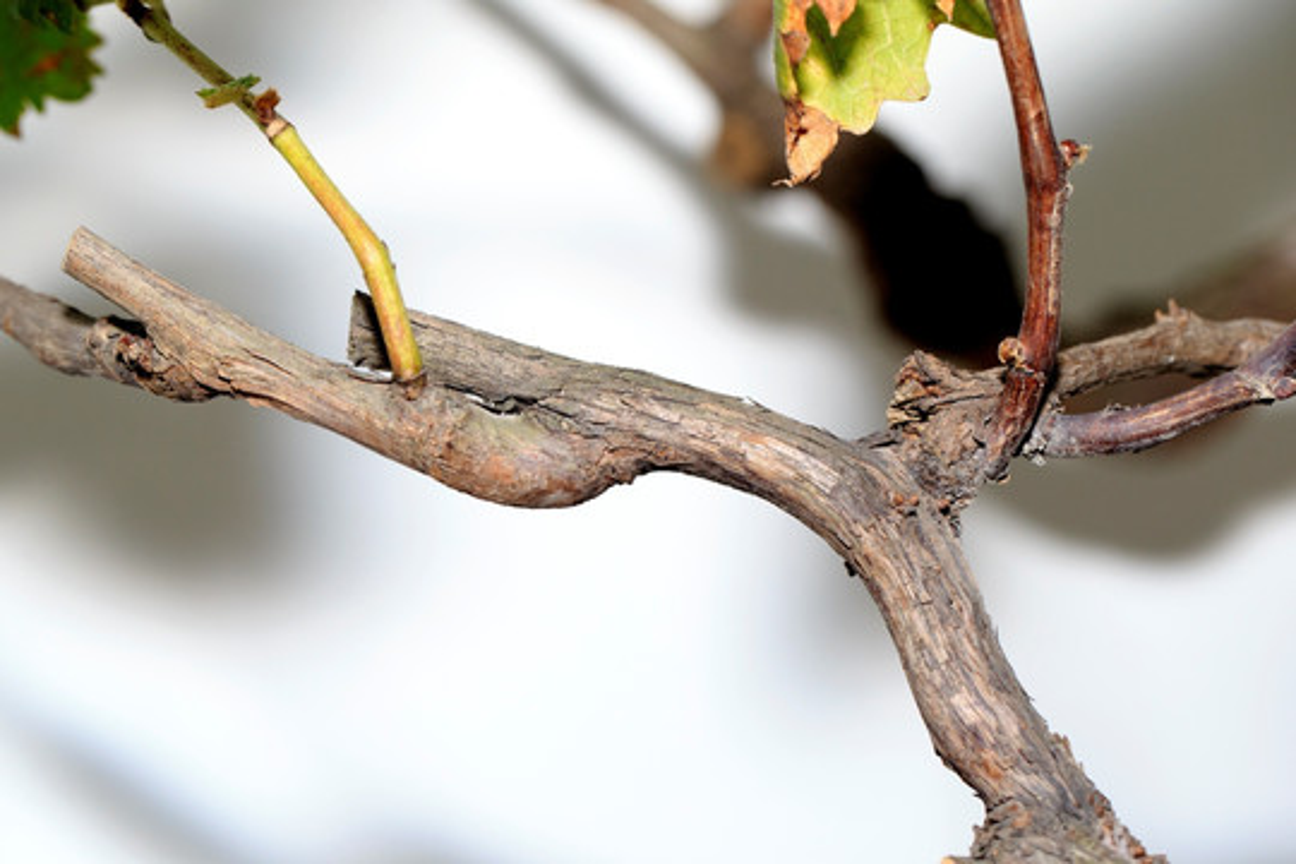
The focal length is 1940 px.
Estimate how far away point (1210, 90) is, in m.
0.607
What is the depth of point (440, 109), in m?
0.611
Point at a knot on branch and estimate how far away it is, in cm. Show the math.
Position in the image: (944, 423)
Edge pixels: (932, 356), (956, 510)
Size in the image = √((956 − 932)² + (510 − 356)²) = 156 px
Physical size ≈ 3.7 cm
Depth = focal length × physical size / size in the image = 1940 × 3.7 / 156 = 46.0 cm
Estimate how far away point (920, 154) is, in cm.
61.2
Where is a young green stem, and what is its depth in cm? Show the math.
Position in the image: (358, 248)
Edge pixels: (277, 116), (421, 373)
Size in the image = √((421 − 277)² + (373 − 116)²) = 295 px
Physical size ≈ 6.3 cm
Depth = focal length × physical size / size in the image = 1940 × 6.3 / 295 = 41.4 cm
